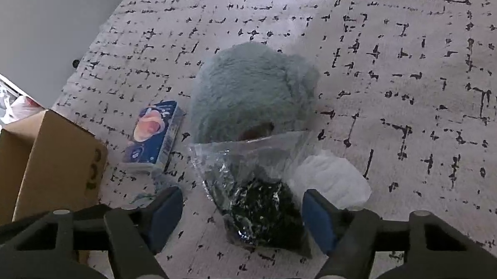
If you stuck a marker halfway between the blue tissue pack and the grey-blue fluffy plush, which side of the marker would the grey-blue fluffy plush be on, right or left?
right
If the rule is 'grab the blue tissue pack unless it is farther from the camera than the grey-blue fluffy plush', should the blue tissue pack be grabbed?
no
Does the blue tissue pack come after or before the image centre in a right-to-left scan?
after
